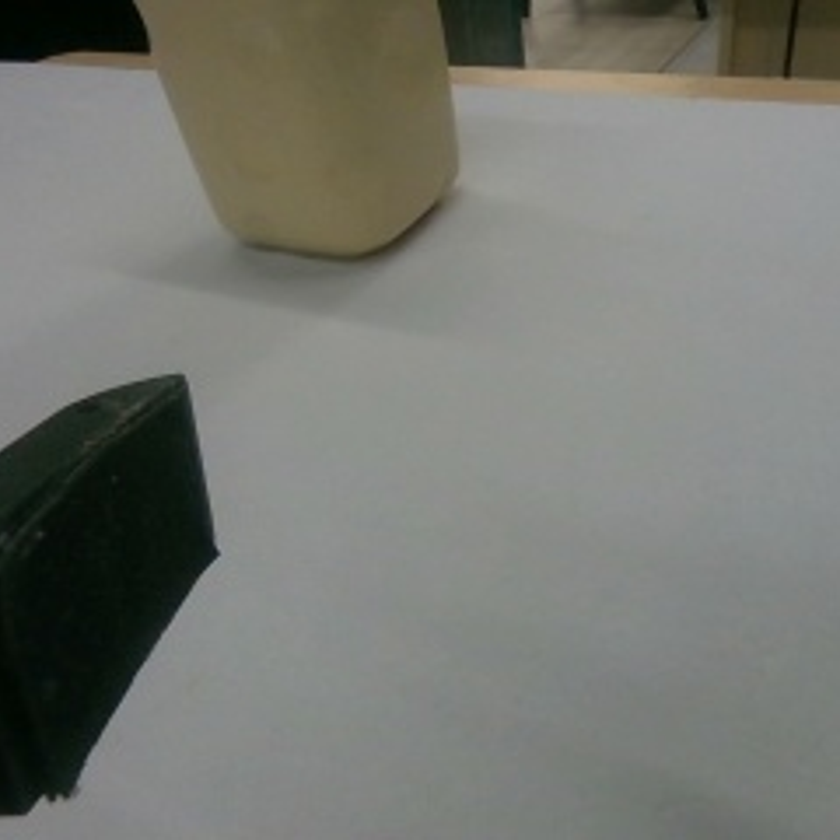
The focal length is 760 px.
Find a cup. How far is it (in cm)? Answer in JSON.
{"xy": [316, 120], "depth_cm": 24.8}
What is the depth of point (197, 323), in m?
0.27
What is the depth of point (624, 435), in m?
0.20
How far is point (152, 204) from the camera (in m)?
0.35
